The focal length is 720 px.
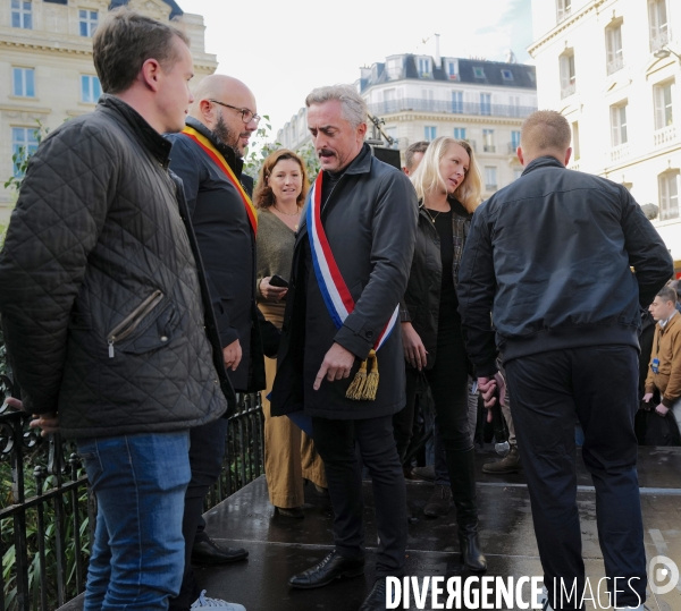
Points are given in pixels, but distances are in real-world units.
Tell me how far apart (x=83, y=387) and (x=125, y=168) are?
58 centimetres

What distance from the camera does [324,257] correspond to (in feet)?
9.78

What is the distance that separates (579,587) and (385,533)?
2.53 feet

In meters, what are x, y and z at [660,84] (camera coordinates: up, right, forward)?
(7.94, 11.46, 25.86)

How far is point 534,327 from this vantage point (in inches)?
108

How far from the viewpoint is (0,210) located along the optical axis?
31875 mm

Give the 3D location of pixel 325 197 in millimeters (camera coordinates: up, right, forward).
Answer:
(474, -67, 3168)

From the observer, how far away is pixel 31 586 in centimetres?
381

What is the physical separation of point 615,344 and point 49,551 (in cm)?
317

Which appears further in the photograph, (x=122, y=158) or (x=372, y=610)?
(x=372, y=610)

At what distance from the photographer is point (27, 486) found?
4469 mm

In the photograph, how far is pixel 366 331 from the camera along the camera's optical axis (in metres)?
2.79

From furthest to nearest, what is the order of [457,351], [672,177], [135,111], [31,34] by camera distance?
1. [31,34]
2. [672,177]
3. [457,351]
4. [135,111]

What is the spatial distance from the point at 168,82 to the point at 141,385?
90 centimetres

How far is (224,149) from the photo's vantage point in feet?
9.69

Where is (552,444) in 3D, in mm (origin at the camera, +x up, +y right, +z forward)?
(-533, 807, 2750)

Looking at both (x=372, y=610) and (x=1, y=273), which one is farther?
(x=372, y=610)

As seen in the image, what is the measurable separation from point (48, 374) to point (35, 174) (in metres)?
0.51

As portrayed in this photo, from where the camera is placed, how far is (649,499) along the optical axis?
14.4ft

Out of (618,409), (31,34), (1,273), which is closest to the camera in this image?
(1,273)

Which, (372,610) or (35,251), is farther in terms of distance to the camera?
(372,610)

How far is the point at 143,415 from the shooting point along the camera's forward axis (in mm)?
1854

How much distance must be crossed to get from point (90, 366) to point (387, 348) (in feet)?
4.82
